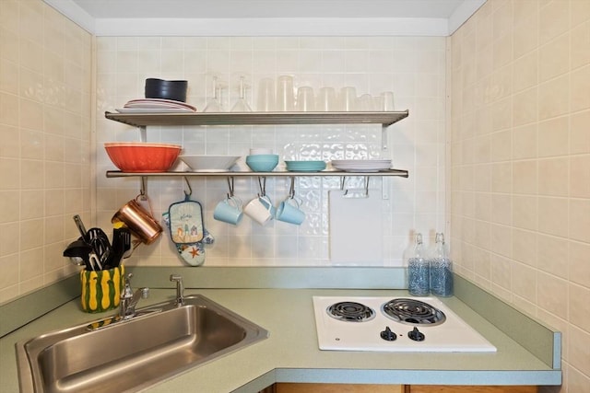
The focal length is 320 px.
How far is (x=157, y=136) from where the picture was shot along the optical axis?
59.8 inches

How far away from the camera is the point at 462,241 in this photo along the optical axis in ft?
4.61

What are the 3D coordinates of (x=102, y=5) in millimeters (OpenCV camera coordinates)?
(-838, -832, 1385)

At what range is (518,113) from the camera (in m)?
1.04

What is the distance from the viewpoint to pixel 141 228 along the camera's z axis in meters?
1.44

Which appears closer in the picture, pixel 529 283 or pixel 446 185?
pixel 529 283

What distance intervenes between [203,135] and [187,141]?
80 mm

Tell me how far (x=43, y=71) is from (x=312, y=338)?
55.8 inches

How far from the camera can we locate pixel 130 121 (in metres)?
1.40

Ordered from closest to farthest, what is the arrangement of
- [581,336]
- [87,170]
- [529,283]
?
[581,336]
[529,283]
[87,170]

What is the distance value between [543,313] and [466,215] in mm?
503

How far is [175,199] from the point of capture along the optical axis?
60.0 inches

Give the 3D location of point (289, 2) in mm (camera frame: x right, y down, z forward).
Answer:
(-22, -827, 1352)

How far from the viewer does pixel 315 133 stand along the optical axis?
1.52 metres

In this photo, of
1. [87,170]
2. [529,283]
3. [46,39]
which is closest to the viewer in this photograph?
[529,283]

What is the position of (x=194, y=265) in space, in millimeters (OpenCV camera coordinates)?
(-473, 327, 1504)

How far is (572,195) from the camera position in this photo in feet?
2.76

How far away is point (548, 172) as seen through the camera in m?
0.92

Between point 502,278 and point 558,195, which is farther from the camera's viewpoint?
point 502,278

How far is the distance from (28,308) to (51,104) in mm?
783

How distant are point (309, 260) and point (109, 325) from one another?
849 millimetres

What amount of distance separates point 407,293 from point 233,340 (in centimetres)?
81
